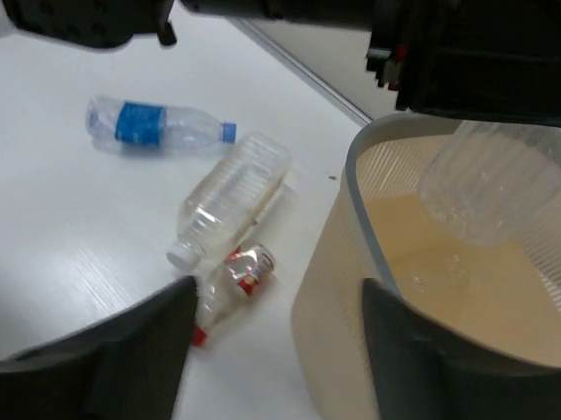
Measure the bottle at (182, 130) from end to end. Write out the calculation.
Real span: about 22.2 cm
Edge pixels: (87, 118), (235, 137)
Span in the image = sqrt((235 - 87)^2 + (137 - 118)^2) = 149 px
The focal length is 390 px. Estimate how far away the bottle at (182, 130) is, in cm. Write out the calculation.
Depth = focal length * real span / span in the image = 390 * 22.2 / 149 = 58.1 cm
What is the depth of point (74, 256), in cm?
50.1
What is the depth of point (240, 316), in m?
0.511
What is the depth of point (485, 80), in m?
0.156
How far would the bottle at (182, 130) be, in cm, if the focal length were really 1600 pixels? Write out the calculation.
Depth = focal length * real span / span in the image = 1600 * 22.2 / 149 = 238.4 cm
